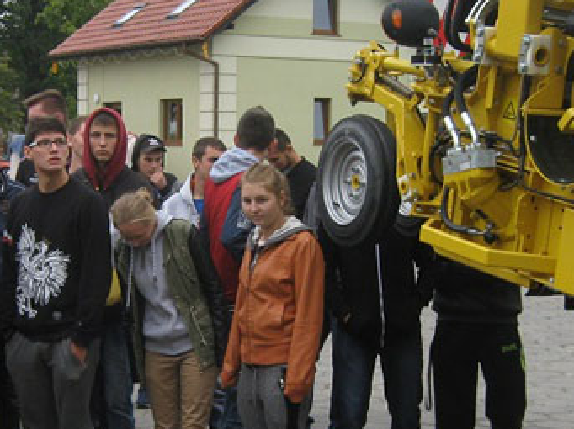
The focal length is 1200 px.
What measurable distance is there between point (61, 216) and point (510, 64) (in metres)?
2.39

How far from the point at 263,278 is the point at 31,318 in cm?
133

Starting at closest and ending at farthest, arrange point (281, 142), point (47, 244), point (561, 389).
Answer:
point (47, 244), point (281, 142), point (561, 389)

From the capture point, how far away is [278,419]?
18.5 ft

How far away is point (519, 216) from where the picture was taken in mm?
5457

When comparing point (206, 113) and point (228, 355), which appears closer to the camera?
point (228, 355)

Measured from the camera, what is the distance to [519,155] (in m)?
5.39

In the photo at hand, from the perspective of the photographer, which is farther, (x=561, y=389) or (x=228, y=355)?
(x=561, y=389)

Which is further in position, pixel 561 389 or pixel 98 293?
pixel 561 389

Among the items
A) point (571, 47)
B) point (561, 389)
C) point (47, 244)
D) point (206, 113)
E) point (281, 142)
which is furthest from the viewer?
point (206, 113)

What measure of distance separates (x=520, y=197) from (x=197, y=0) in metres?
32.5

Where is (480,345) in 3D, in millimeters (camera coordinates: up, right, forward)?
(-721, 1058, 6635)

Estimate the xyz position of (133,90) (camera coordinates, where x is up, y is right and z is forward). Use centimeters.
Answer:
(391, -483, 3795)

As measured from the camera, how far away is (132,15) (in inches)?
1542

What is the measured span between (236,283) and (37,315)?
1.20m

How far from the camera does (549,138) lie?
17.4ft

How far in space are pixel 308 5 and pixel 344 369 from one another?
30994 millimetres

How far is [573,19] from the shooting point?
4954mm

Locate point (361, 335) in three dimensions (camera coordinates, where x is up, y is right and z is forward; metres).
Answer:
(-0.65, 0.39, 6.44)

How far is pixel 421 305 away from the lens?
21.9ft

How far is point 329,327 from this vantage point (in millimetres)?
6876

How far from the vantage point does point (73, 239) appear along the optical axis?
244 inches

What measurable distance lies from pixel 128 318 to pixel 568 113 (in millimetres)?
3136
